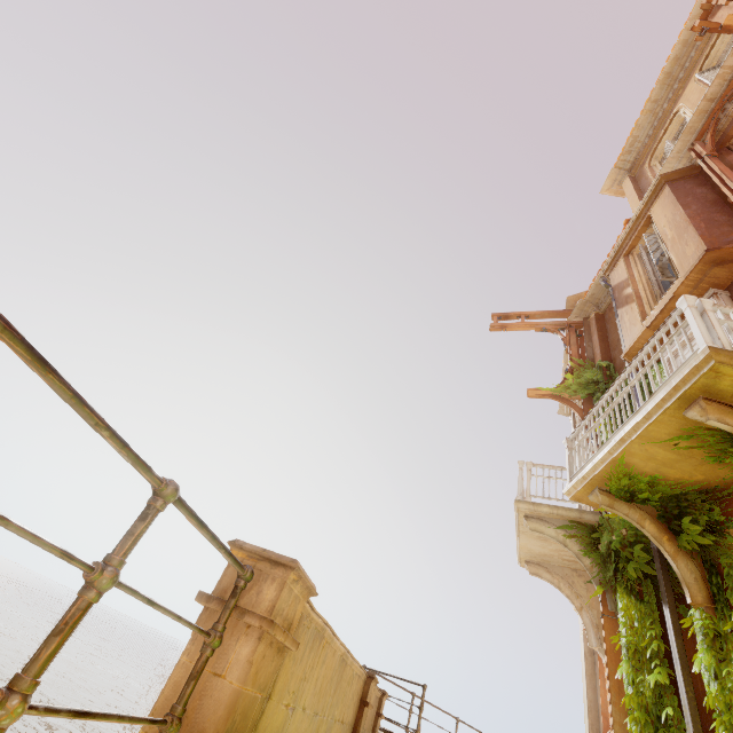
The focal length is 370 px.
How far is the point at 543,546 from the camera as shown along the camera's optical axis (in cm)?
938

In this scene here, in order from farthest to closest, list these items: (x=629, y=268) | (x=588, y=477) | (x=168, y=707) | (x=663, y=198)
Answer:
(x=629, y=268) → (x=663, y=198) → (x=588, y=477) → (x=168, y=707)

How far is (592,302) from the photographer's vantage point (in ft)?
40.9

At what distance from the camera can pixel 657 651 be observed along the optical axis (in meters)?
5.62

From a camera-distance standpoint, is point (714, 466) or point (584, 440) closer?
point (714, 466)

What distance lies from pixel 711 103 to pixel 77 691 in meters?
75.8

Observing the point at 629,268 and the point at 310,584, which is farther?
the point at 629,268

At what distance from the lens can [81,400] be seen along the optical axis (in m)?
1.20

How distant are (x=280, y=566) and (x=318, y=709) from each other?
263cm

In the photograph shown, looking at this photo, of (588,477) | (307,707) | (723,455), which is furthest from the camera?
(588,477)

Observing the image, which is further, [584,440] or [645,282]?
[645,282]

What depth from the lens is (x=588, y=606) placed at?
29.5ft

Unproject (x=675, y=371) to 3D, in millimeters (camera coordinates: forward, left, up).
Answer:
(4535, -3819, -64)

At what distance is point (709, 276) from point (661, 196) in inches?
144

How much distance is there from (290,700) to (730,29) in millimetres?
12665

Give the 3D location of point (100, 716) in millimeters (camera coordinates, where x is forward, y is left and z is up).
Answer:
(1415, 1028, -1351)

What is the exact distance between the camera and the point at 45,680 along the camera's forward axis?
4469cm

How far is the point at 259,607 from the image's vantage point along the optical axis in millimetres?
2320

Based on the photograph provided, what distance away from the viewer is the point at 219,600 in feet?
7.61

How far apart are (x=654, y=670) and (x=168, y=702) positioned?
6876 millimetres

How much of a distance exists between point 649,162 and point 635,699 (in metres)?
14.0

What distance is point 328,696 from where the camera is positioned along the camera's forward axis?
13.4ft

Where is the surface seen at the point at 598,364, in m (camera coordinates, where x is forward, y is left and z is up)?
(10.61, -6.71, 0.05)
